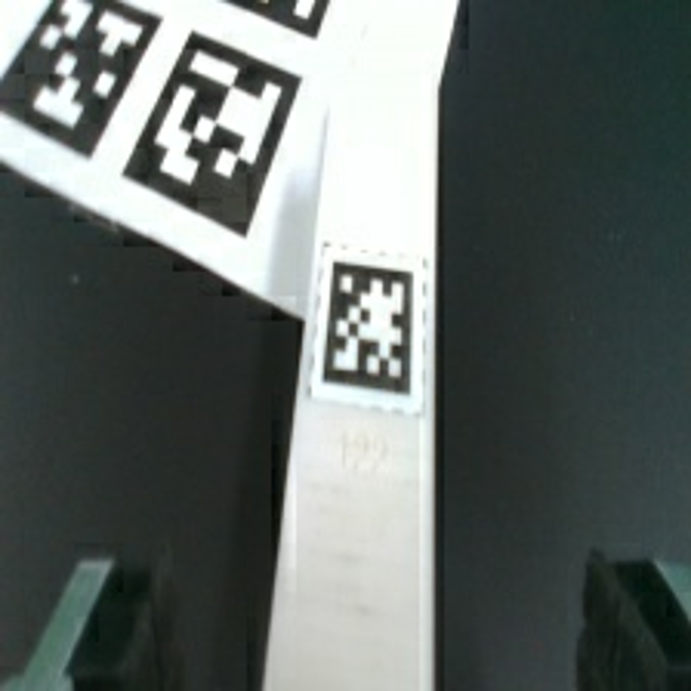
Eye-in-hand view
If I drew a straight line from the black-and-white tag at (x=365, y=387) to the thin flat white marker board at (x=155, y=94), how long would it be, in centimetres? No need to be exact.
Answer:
approximately 12 cm
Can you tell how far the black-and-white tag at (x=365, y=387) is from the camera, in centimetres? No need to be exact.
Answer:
approximately 11 cm
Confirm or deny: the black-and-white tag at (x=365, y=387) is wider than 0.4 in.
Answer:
yes
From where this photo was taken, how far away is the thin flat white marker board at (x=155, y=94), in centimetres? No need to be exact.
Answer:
approximately 18 cm
